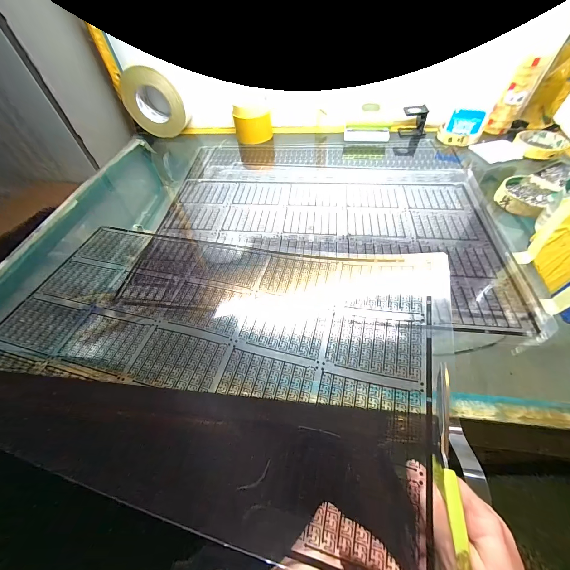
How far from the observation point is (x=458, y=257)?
354 millimetres

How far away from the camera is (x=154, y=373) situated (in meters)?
0.27

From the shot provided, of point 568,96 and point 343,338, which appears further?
point 568,96

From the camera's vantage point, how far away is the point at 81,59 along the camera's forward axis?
0.66 meters

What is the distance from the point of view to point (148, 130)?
2.081 ft

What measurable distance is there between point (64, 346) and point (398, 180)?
0.57m

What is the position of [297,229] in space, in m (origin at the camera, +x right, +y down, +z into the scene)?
(0.020, -0.090, 0.408)

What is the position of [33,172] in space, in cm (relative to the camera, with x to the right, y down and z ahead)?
(-91.2, -40.8, 92.5)

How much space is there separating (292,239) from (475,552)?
358mm

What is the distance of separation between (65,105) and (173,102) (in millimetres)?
394

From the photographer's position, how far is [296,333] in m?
0.30

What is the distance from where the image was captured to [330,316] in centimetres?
30.5

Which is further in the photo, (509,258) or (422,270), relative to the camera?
(509,258)

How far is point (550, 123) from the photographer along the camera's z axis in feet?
1.90

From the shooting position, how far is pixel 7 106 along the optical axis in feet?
2.72

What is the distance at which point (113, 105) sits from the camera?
0.77m

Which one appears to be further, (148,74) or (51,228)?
(148,74)

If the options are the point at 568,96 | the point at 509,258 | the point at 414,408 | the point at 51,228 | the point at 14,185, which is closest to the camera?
the point at 414,408

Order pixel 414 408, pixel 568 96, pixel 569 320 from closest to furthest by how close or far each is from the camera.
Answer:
pixel 414 408 < pixel 569 320 < pixel 568 96

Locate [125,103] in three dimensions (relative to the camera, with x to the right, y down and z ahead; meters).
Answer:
(-0.373, -0.426, 0.598)

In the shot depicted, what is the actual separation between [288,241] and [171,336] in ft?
0.69

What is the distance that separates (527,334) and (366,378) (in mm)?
188

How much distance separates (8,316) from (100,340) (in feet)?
0.49
